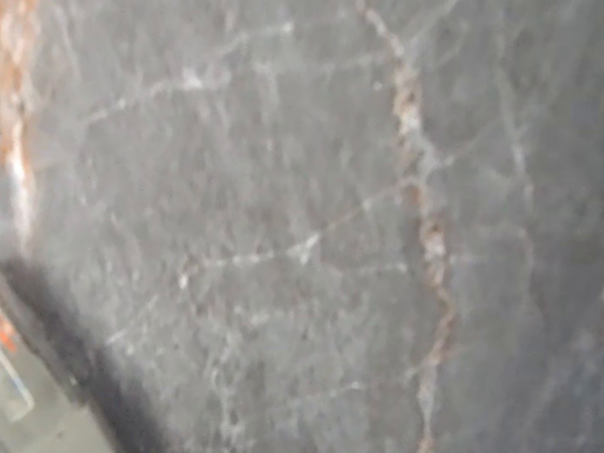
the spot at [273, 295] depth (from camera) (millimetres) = 80
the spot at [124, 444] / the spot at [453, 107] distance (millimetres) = 62
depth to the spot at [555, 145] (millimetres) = 83
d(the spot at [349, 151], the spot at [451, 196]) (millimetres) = 15
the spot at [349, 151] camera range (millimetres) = 77
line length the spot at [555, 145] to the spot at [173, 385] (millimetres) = 57
